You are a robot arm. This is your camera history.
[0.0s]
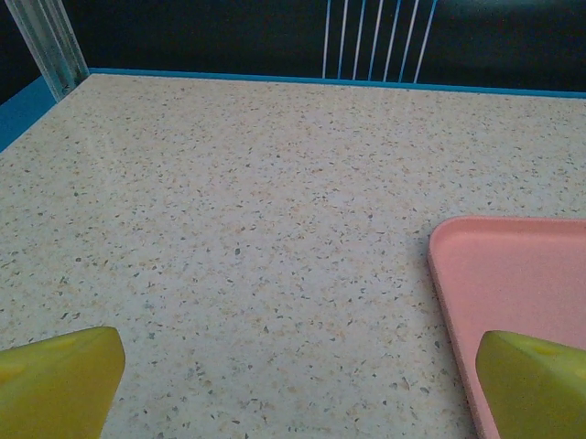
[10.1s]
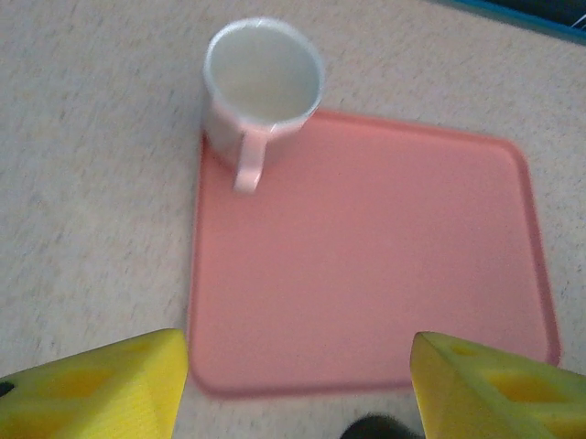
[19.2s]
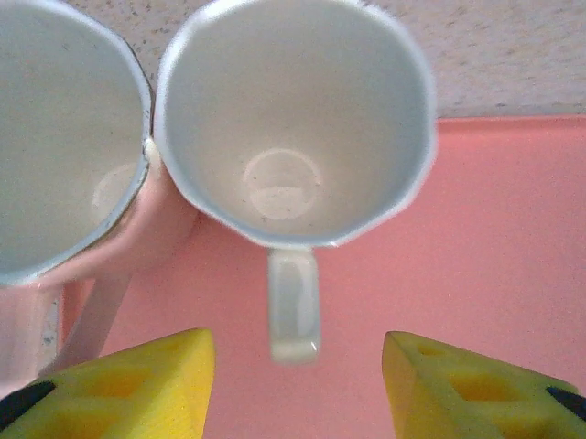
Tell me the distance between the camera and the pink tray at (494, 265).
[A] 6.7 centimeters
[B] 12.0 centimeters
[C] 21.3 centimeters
[C] 21.3 centimeters
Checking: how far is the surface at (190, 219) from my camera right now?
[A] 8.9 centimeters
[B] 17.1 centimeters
[B] 17.1 centimeters
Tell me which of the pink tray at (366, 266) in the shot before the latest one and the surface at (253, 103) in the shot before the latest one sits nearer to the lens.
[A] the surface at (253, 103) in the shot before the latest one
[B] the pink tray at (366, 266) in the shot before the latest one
[A] the surface at (253, 103) in the shot before the latest one
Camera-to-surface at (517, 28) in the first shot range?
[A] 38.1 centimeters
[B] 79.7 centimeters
[A] 38.1 centimeters
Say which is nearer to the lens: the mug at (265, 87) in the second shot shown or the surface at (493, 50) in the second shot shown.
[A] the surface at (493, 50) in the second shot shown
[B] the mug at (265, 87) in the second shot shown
[B] the mug at (265, 87) in the second shot shown
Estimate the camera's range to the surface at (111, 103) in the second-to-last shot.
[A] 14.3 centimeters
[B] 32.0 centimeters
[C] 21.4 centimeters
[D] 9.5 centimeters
[B] 32.0 centimeters
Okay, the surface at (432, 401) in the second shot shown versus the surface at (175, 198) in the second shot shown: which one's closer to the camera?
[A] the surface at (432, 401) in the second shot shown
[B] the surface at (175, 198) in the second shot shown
[A] the surface at (432, 401) in the second shot shown
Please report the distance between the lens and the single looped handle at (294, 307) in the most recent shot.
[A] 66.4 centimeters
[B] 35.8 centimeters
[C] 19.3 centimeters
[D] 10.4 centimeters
[D] 10.4 centimeters
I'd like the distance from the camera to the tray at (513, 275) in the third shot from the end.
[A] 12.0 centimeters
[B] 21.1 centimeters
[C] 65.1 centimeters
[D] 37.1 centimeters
[B] 21.1 centimeters
